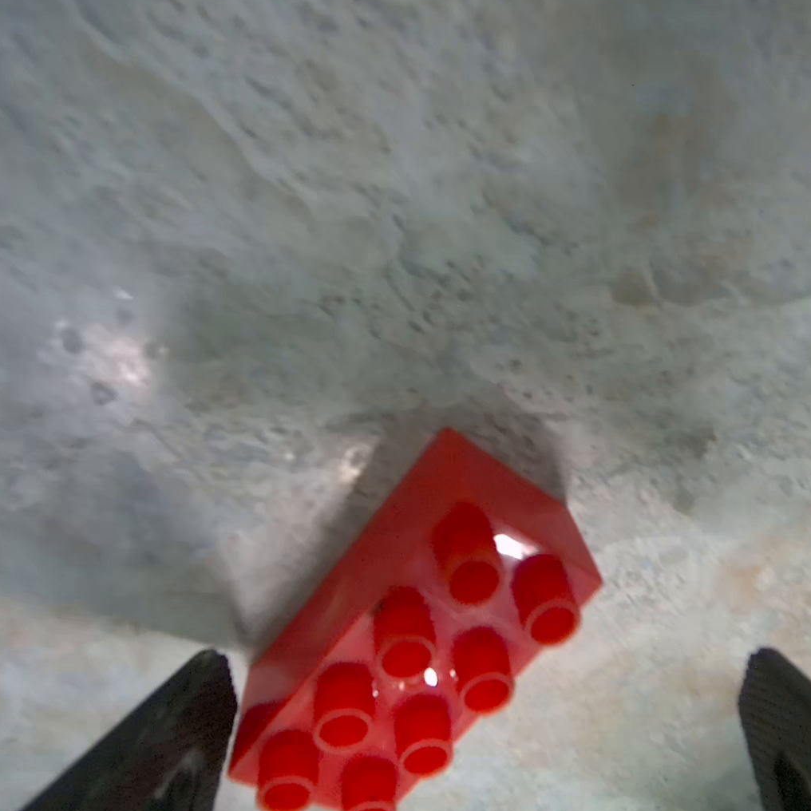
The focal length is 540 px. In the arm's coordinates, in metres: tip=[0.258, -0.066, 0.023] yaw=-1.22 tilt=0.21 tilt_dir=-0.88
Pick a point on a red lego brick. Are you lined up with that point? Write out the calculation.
Red lego brick: at (417, 638)
Where the gripper would land: (487, 670)
Offset right in the picture ≈ -0.012 m
Offset up in the picture ≈ 0.019 m
Picture right, in the arm's axes = (cos(yaw), sin(yaw)) = (cos(-1.22), sin(-1.22)) = (0.344, -0.939)
Picture up, in the arm's axes = (-sin(yaw), cos(yaw)) = (0.939, 0.344)
Move = offset right × picture right + offset up × picture up = -0.012 × (0.344, -0.939) + 0.019 × (0.939, 0.344) = (0.014, 0.018) m
Target = tip + move = (0.258, -0.066) + (0.014, 0.018) = (0.272, -0.048) m
Distance to move = √(0.014² + 0.018²) = 0.023 m
Lined up (within 0.02 m)? 0.023 ≥ 0.02, so no
